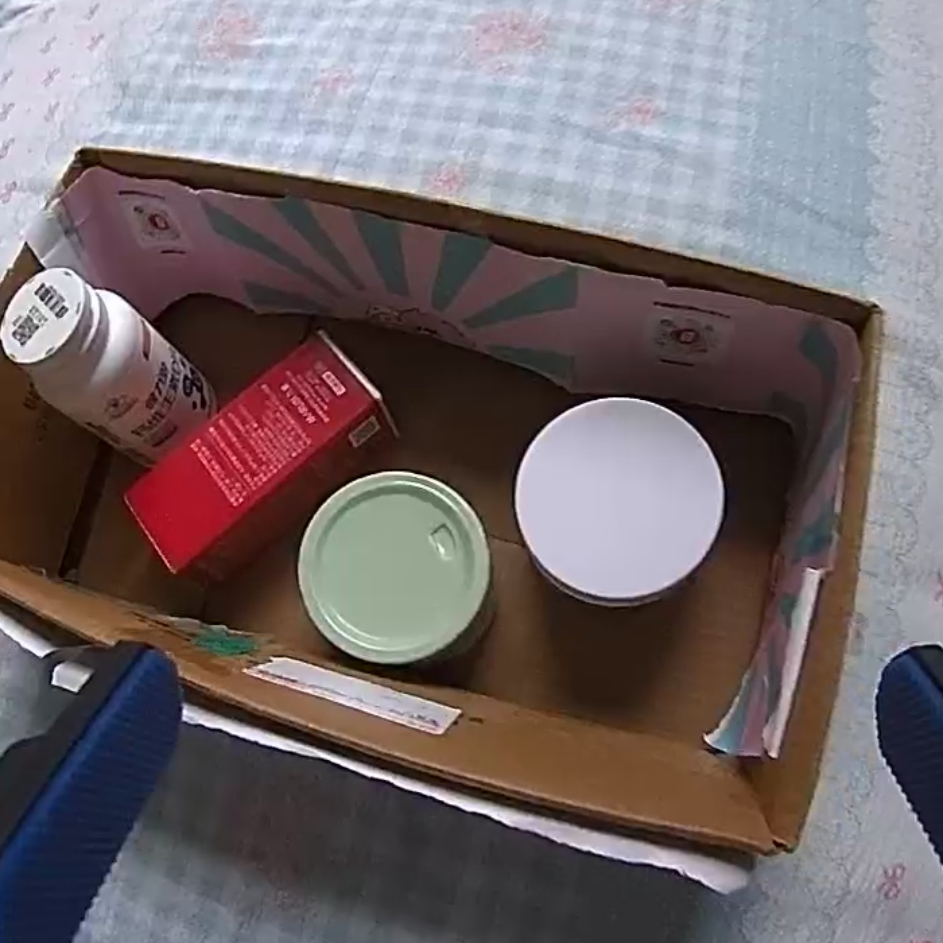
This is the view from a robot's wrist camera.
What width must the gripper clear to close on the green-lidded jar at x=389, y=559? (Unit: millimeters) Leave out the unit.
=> 69
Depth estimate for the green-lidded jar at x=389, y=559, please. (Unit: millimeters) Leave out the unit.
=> 286
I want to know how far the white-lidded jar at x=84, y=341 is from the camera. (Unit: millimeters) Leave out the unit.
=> 257
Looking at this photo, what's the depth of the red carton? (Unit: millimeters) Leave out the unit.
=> 300
